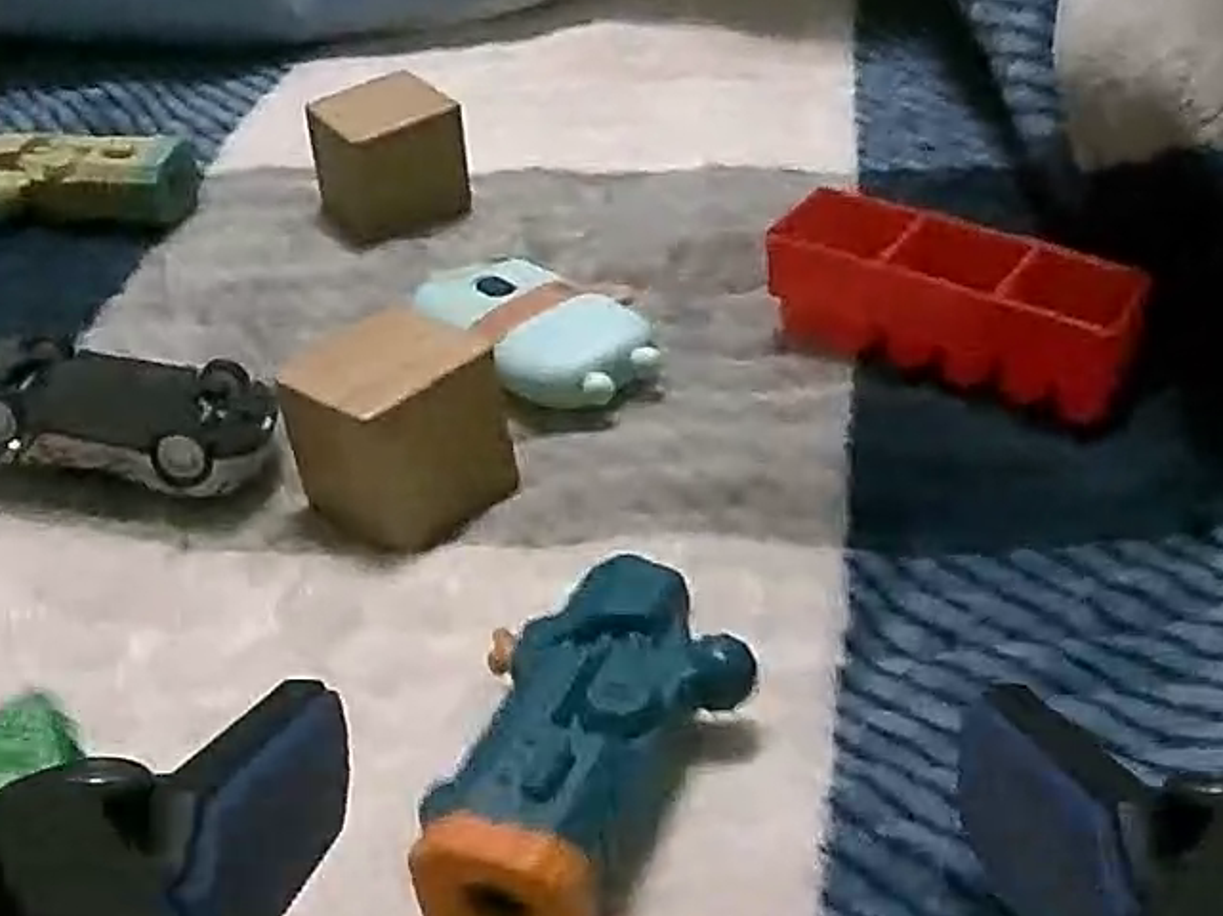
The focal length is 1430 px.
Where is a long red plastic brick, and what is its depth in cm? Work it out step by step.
Location: (954, 315)
Edges: (927, 378), (974, 223)
Span in pixels = sqrt((974 - 927)**2 + (378 - 223)**2) = 162 px
Physical span ~ 3.2 cm
Depth = focal length * physical span / span in pixels = 1430 * 3.2 / 162 = 28.2 cm
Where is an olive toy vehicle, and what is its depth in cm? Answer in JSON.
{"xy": [90, 176], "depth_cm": 34.3}
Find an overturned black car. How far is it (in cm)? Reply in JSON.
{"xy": [124, 420], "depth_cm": 25.4}
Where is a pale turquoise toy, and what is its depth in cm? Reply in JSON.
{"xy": [544, 334], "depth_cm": 27.0}
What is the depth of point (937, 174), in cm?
34.5
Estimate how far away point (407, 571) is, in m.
0.236
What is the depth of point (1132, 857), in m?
0.091
